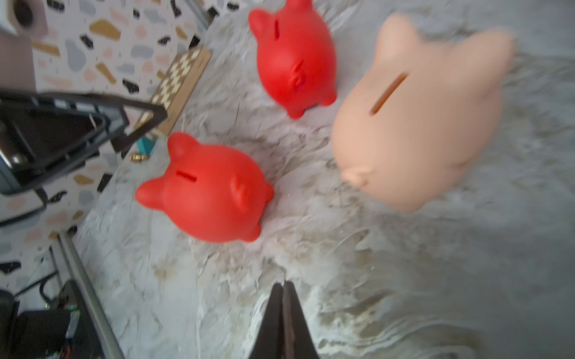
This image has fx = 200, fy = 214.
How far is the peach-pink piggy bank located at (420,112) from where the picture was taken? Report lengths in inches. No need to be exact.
The depth is 5 in.
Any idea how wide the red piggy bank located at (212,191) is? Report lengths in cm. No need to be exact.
Maybe 10 cm.
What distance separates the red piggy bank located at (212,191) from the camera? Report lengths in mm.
Somewhere near 183 mm.
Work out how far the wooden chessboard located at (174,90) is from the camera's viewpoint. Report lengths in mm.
477 mm.
